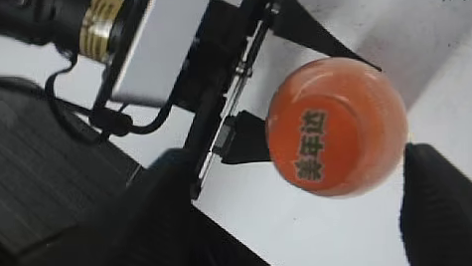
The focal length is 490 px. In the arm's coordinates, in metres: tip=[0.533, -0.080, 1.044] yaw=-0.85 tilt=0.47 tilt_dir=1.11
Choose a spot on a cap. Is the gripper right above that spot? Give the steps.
Cap: pixel (330, 130)
Going straight down, the gripper lands at: (316, 162)
Error right in the image ≈ 0.004 m
Error up in the image ≈ 0.010 m
Image right, in the arm's axes = (cos(yaw), sin(yaw)) = (cos(-0.85), sin(-0.85)) = (0.660, -0.751)
Image up, in the arm's axes = (-sin(yaw), cos(yaw)) = (0.751, 0.660)
Move = error right · image right + error up · image up = 0.004 · (0.660, -0.751) + 0.010 · (0.751, 0.660) = (0.010, 0.004) m
Target = tip + move = (0.533, -0.080) + (0.010, 0.004) = (0.543, -0.076) m
Distance to move = √(0.010² + 0.004²) = 0.011 m
Lined up (within 0.02 m)? 0.011 < 0.02, so yes
